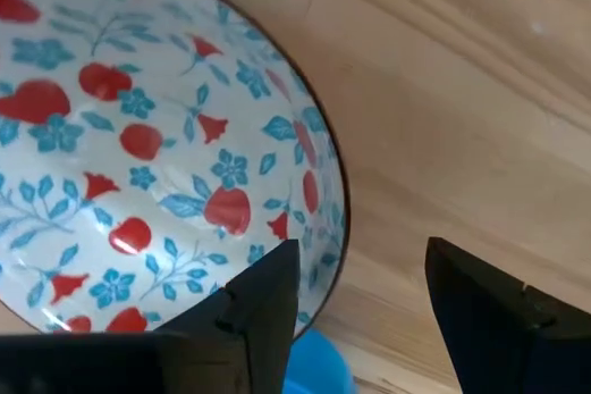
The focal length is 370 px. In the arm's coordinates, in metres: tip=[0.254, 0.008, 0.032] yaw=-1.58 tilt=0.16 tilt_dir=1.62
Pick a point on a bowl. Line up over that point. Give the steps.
Bowl: pixel (133, 156)
Spot straight below the gripper: (373, 195)
Error right in the picture ≈ -0.089 m
Error up in the picture ≈ 0.020 m
Picture right, in the arm's axes = (cos(yaw), sin(yaw)) = (cos(-1.58), sin(-1.58)) = (-0.009, -1.000)
Picture up, in the arm's axes = (-sin(yaw), cos(yaw)) = (1.000, -0.009)
Move = error right × picture right + error up × picture up = -0.089 × (-0.009, -1.000) + 0.020 × (1.000, -0.009) = (0.021, 0.089) m
Goal = tip + move = (0.254, 0.008) + (0.021, 0.089) = (0.275, 0.097) m
Distance to move = √(0.021² + 0.089²) = 0.091 m
Lined up already (within 0.02 m)? 0.091 ≥ 0.02, so no
